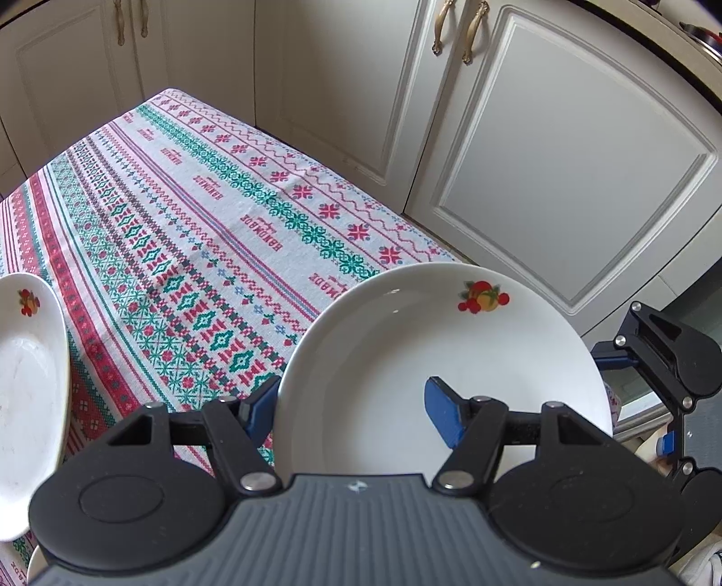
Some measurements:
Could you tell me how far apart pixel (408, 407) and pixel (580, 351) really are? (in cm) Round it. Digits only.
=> 11
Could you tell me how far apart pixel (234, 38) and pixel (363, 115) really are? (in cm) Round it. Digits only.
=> 47
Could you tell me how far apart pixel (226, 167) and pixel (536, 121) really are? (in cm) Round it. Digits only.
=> 54
